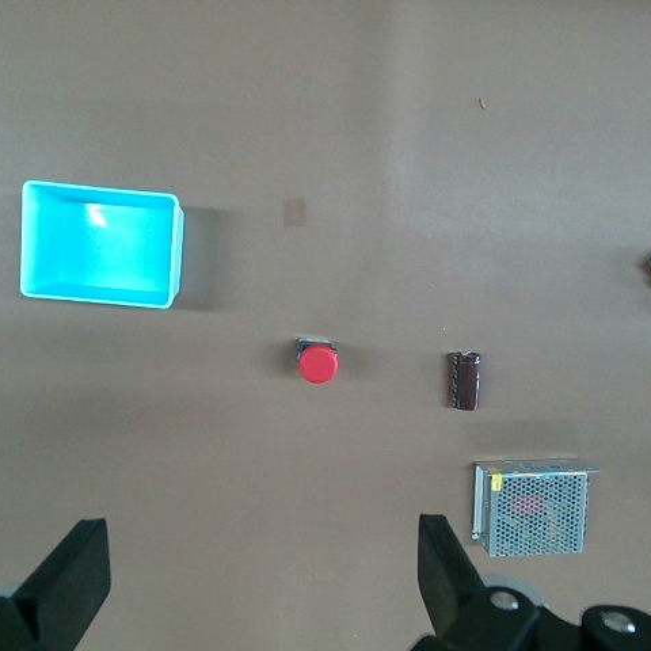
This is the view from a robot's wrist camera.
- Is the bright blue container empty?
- Yes, it's empty.
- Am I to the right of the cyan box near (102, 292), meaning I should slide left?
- yes
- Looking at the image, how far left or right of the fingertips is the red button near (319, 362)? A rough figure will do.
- Maybe 1 inch to the right.
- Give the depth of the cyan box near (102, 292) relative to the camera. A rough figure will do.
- Looks like 21 inches.
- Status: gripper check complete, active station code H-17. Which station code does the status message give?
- The active station code is H-17.
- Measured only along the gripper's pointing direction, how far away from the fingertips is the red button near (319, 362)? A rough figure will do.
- Approx. 14 inches.
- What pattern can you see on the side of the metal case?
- It has a grid of many small holes, like a perforated vent.
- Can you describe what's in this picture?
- A bright blue bin, a small object with a round red top, a dark cylinder and a perforated metal case sit on a greyish-brown surface, with black gripper parts at the bottom edge.
